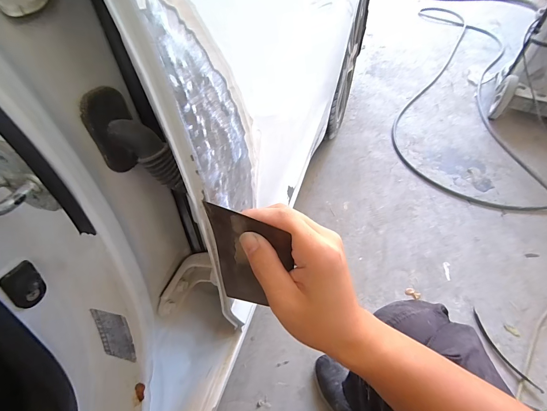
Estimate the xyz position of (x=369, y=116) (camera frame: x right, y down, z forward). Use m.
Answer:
(0.472, -0.440, 1.467)

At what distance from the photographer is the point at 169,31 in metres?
0.161

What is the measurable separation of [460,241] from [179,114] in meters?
1.100

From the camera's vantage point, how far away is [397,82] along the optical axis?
1.684 metres

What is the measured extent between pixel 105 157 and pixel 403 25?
2.536 meters

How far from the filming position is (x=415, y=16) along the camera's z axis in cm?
228.5

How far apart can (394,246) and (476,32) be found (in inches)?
77.08

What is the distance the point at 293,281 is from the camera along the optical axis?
226 millimetres

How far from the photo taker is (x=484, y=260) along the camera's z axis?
978 mm

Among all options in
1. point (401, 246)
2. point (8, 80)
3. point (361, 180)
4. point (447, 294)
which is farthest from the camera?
point (361, 180)

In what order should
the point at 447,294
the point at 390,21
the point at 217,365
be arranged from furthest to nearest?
the point at 390,21 > the point at 447,294 > the point at 217,365

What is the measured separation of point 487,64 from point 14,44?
2.249 m

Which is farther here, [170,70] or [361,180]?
[361,180]

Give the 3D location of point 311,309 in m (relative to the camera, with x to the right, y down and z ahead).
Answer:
(0.028, 0.076, 0.217)

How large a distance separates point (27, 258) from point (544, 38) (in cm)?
190.8

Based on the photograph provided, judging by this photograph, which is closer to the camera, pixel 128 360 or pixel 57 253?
pixel 57 253

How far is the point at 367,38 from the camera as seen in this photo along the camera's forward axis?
2.042m

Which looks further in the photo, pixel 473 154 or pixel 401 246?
pixel 473 154

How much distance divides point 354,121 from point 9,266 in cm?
142.6

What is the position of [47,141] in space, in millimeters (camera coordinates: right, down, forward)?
(-133, -38, 175)

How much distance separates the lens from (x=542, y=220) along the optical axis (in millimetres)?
1078

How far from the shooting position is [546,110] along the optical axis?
1298 mm

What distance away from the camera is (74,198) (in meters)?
0.199
